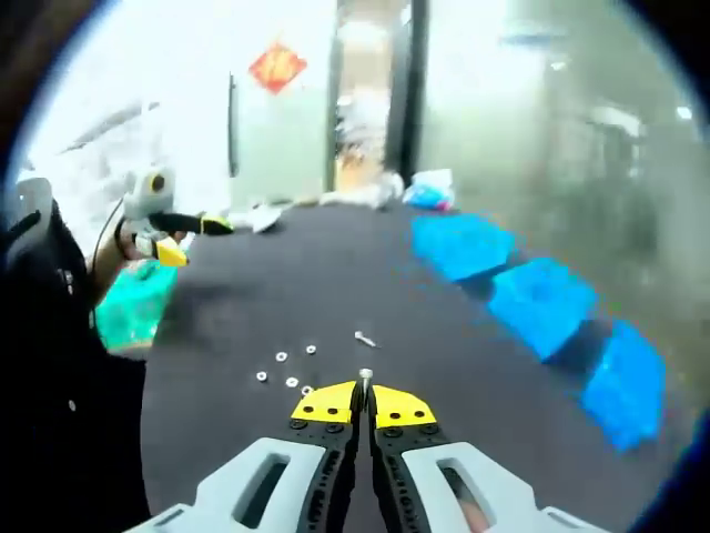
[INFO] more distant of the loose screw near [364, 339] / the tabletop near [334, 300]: the tabletop
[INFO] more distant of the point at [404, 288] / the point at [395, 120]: the point at [395, 120]
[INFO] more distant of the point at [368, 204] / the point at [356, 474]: the point at [368, 204]
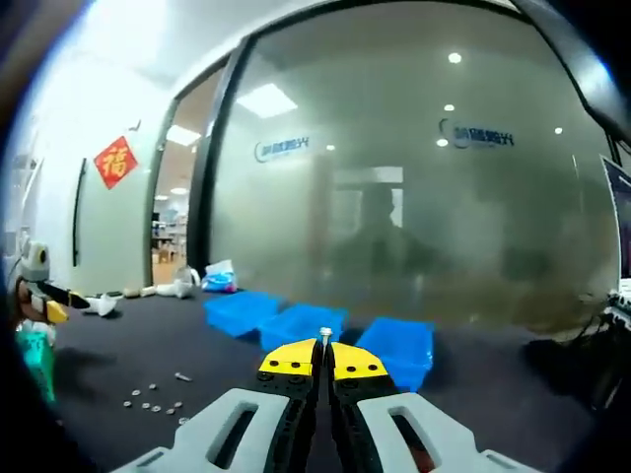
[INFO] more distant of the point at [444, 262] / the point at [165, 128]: the point at [165, 128]
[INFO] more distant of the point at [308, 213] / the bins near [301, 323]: the point at [308, 213]
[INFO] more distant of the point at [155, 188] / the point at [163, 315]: the point at [155, 188]
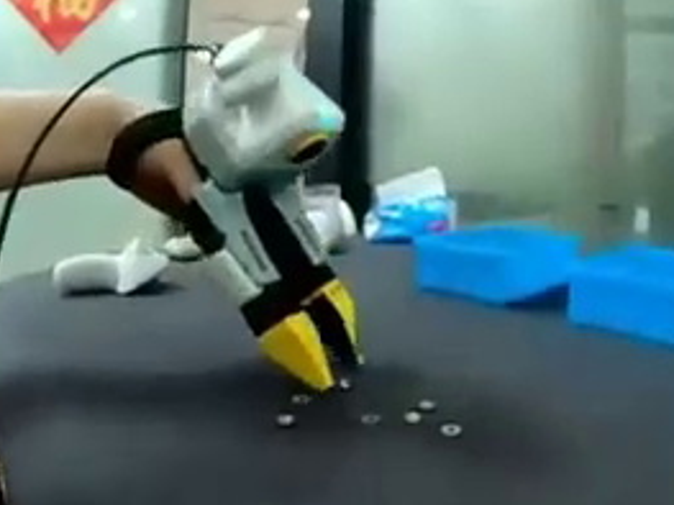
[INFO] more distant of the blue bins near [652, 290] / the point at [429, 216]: the point at [429, 216]
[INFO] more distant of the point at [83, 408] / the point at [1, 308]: the point at [1, 308]
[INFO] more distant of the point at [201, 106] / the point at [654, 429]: the point at [201, 106]
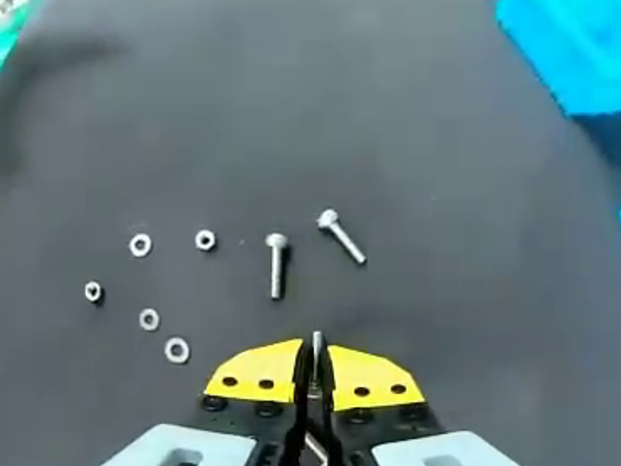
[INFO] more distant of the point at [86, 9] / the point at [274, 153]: the point at [86, 9]
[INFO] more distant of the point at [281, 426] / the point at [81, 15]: the point at [81, 15]
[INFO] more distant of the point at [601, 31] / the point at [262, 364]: the point at [601, 31]
